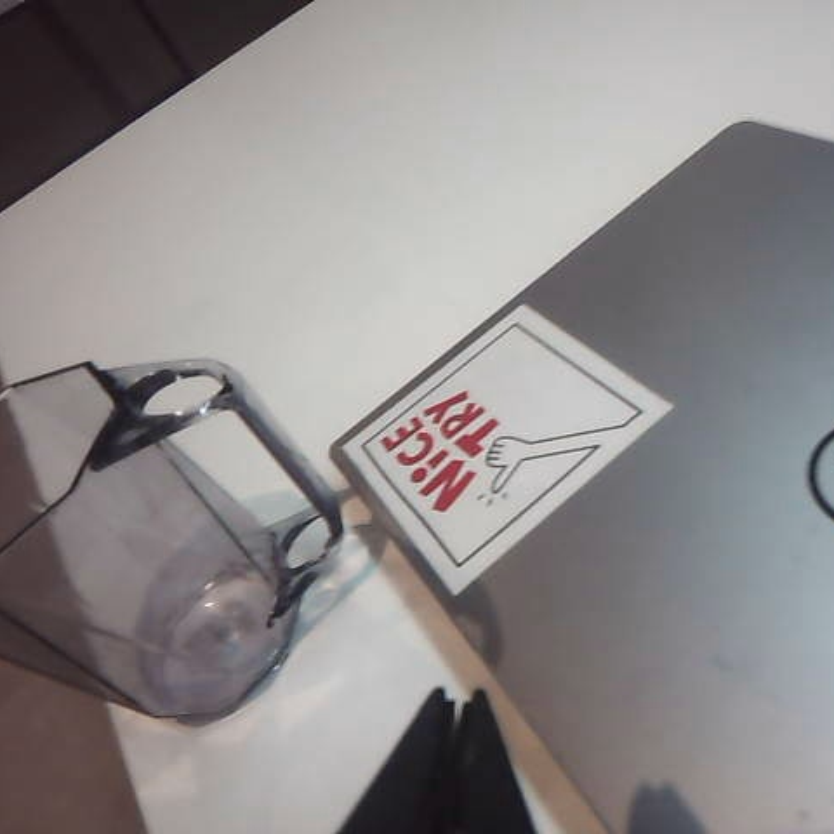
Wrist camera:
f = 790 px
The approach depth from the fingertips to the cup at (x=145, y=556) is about 10.8 cm.
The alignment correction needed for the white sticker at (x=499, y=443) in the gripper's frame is 0.7 cm left and 6.9 cm down.
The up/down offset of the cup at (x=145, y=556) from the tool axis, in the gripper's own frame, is 7.1 cm down.
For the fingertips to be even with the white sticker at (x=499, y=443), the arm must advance 16.4 cm.
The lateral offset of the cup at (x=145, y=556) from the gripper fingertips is 10.5 cm left.
